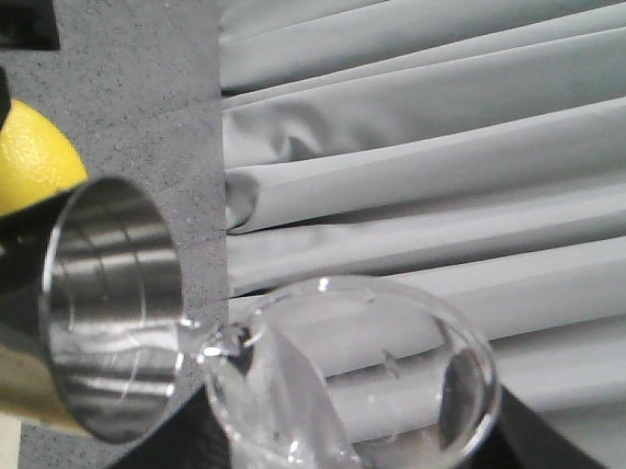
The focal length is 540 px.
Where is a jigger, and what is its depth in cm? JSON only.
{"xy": [91, 267], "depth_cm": 10.7}
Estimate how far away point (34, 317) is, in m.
0.07
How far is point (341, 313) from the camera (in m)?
0.12
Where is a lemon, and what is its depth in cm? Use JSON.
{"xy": [40, 161], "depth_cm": 27.8}
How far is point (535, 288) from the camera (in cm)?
57.2
